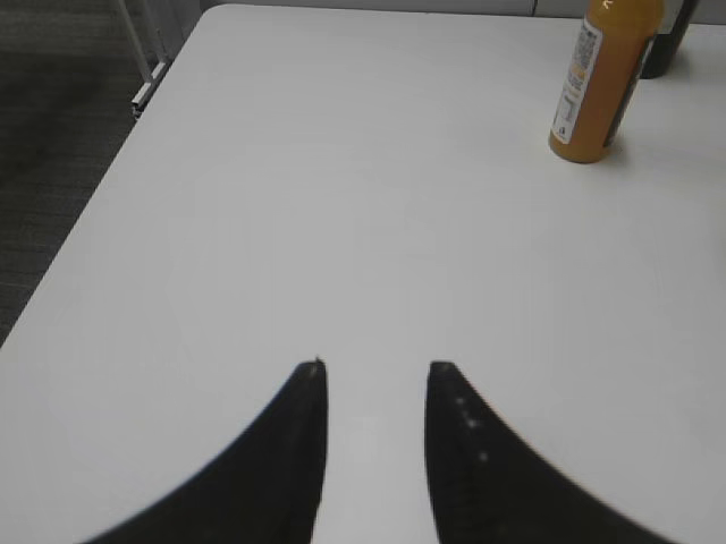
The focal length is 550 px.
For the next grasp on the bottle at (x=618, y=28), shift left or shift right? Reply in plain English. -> The bottle at (x=618, y=28) is positioned to the gripper's right.
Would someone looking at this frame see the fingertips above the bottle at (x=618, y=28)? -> No.
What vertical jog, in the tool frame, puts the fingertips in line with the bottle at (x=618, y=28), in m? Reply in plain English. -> For the arm to point straight at the bottle at (x=618, y=28), its up/down shift in the end effector's frame is 0.085 meters up.
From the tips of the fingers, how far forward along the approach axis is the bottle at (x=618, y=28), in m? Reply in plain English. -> Moving straight along its axis, the tool tip reaches the level of the bottle at (x=618, y=28) after 0.337 meters.
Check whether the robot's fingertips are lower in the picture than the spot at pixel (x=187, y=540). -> No.
